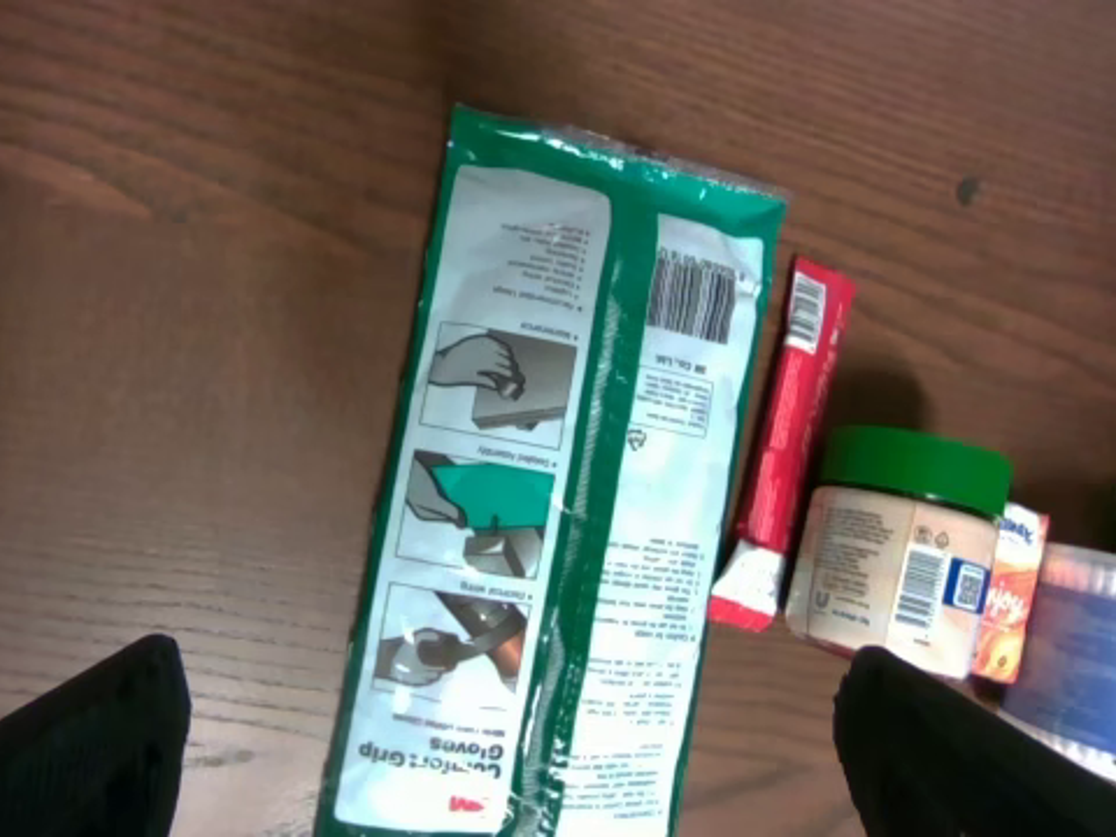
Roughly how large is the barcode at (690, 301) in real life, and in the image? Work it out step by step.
Physical size ≈ 3.0 cm
Opposite edges: (682, 334), (702, 259)
Size in pixels = √((702 − 682)² + (334 − 259)²) = 78 px
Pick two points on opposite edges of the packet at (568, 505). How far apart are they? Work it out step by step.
Physical size ≈ 13.0 cm
Opposite edges: (388, 470), (719, 535)
Size in pixels = √((719 − 388)² + (535 − 470)²) = 337 px
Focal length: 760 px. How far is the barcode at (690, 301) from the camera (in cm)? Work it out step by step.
Depth = focal length × physical size / size in pixels = 760 × 3.0 / 78 = 29.2 cm
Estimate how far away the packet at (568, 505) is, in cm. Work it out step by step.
Depth = focal length × physical size / size in pixels = 760 × 13.0 / 337 = 29.3 cm
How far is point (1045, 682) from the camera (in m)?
0.298
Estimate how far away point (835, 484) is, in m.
0.284
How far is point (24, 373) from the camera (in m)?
0.249
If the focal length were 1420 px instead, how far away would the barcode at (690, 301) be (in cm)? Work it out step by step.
Depth = focal length × physical size / size in pixels = 1420 × 3.0 / 78 = 54.6 cm
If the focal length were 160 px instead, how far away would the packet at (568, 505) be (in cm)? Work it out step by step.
Depth = focal length × physical size / size in pixels = 160 × 13.0 / 337 = 6.2 cm
